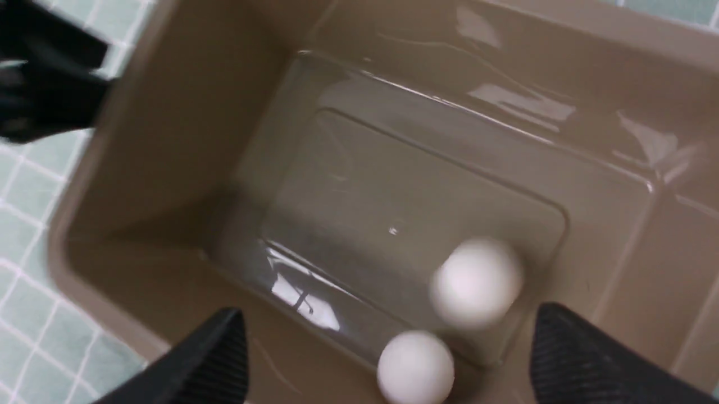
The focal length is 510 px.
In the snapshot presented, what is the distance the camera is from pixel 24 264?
0.436 meters

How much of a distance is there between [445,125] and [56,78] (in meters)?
0.215

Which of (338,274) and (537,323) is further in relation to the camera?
(338,274)

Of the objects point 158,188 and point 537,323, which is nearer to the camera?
point 537,323

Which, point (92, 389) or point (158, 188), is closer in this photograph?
point (158, 188)

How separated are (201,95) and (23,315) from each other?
0.272 m

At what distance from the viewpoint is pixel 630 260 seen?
0.268 m

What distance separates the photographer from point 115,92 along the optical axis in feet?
0.872

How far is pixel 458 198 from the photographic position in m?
0.302

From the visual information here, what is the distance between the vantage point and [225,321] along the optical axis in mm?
106

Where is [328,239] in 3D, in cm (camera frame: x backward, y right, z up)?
(-32.4, -2.7, -1.8)

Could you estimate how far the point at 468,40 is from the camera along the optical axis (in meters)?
0.244

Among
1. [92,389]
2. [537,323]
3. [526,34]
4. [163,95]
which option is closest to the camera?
[537,323]

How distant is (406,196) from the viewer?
1.026ft

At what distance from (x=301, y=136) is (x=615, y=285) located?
0.211 m

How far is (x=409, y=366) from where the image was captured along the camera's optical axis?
0.264m

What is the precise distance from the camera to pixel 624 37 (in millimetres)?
197

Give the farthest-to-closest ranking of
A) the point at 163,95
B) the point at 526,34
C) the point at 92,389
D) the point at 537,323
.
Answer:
the point at 92,389
the point at 163,95
the point at 526,34
the point at 537,323

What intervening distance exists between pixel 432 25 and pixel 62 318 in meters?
0.366

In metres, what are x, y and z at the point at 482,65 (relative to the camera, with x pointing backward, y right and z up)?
(-0.259, 0.057, 0.074)

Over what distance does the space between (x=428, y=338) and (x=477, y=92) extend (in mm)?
139

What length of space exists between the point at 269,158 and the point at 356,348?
0.139 meters

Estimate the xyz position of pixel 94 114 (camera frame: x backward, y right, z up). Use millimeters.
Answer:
(-279, -150, 53)
